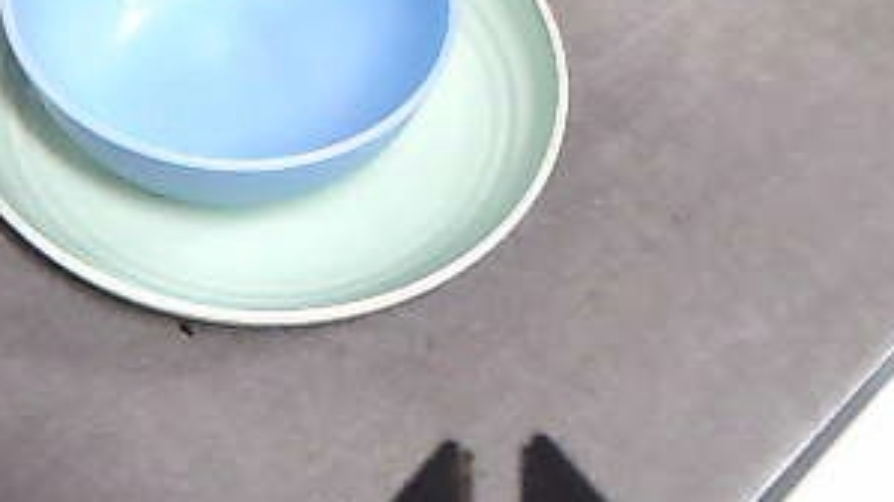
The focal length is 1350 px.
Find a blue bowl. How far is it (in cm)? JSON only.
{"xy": [225, 4], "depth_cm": 47.2}
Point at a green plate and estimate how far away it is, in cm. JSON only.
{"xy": [387, 234], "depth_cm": 43.7}
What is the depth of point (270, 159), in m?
0.439
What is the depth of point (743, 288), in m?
0.455
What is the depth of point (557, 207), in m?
0.461
